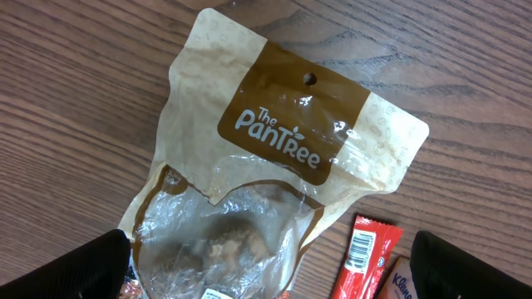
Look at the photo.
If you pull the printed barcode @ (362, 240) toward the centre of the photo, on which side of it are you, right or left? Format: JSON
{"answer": "left"}

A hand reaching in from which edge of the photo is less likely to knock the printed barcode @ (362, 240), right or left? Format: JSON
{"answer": "left"}

